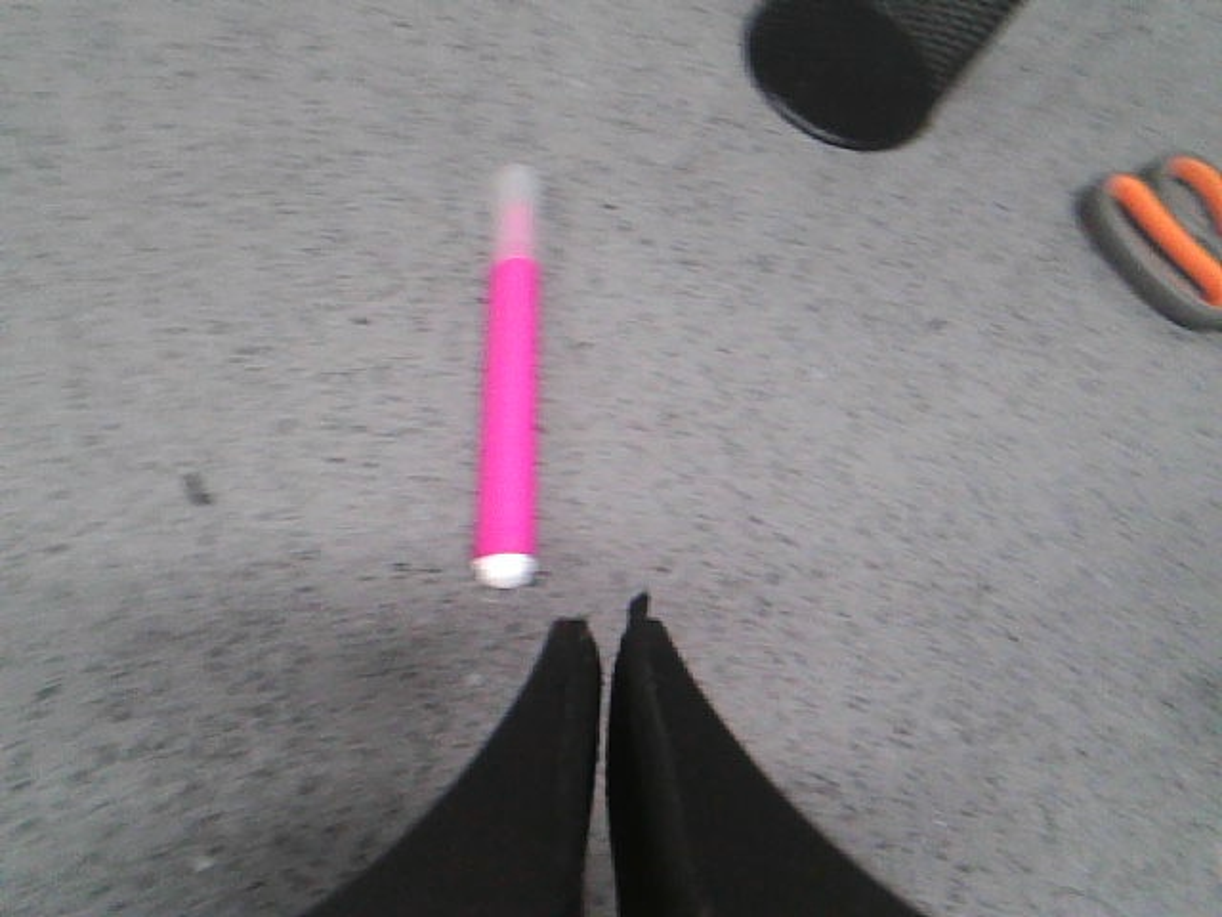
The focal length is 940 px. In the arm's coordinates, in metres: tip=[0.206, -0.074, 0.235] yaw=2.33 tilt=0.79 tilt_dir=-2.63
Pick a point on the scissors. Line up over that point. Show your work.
Scissors: pixel (1156, 220)
Spot straight below the gripper: (464, 753)
Gap right in the picture ≈ 0.250 m
Gap up in the picture ≈ 0.204 m
Picture right, in the arm's axes = (cos(yaw), sin(yaw)) = (cos(2.33), sin(2.33)) = (-0.688, 0.725)
Picture up, in the arm's axes = (-sin(yaw), cos(yaw)) = (-0.725, -0.688)
Move = gap right × picture right + gap up × picture up = 0.250 × (-0.688, 0.725) + 0.204 × (-0.725, -0.688) = (-0.320, 0.041) m
New position = tip + move = (0.206, -0.074) + (-0.320, 0.041) = (-0.114, -0.033) m
Distance to move = √((-0.320)² + 0.041²) = 0.323 m
Lined up before moving (within 0.02 m)? 0.323 ≥ 0.02, so no
